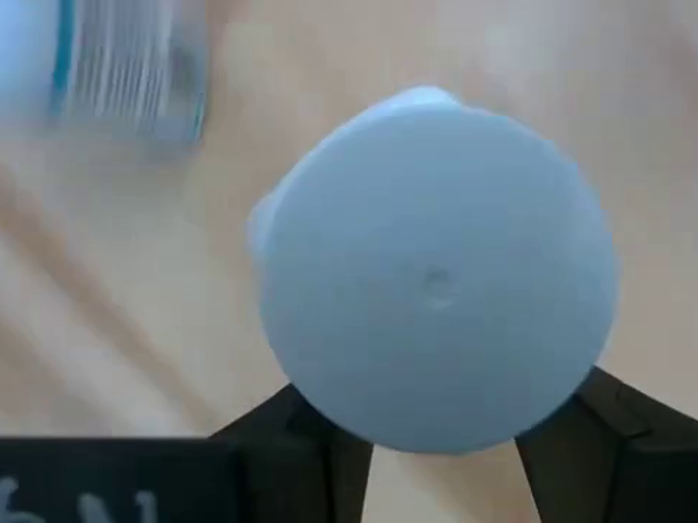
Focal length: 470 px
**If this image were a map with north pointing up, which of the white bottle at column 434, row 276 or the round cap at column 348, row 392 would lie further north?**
The white bottle.

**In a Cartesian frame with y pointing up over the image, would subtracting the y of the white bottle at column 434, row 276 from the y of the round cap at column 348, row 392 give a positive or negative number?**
Negative.

